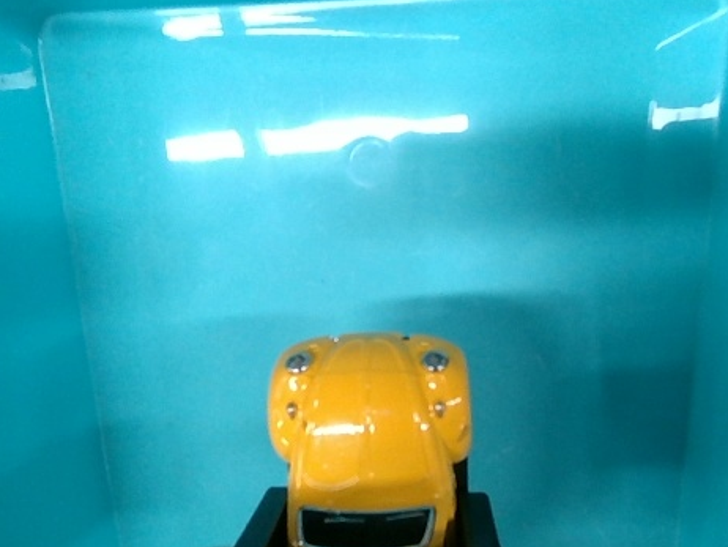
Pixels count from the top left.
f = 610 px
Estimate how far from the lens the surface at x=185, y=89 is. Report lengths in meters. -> About 0.212 meters from the camera.
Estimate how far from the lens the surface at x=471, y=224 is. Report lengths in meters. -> About 0.204 meters from the camera.
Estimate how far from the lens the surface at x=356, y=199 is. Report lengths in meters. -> About 0.209 meters from the camera.
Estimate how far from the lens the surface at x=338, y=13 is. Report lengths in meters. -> About 0.198 meters from the camera.
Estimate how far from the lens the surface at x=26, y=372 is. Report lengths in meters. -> About 0.209 meters from the camera.
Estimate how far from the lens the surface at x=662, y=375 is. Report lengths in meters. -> About 0.201 meters from the camera.
